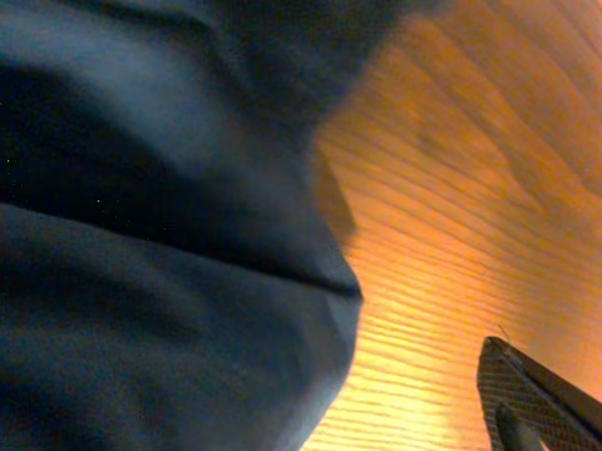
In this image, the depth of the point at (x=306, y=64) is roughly 12.2 cm.
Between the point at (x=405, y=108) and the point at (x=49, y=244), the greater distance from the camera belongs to the point at (x=405, y=108).
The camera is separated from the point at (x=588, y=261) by 19.3 cm.
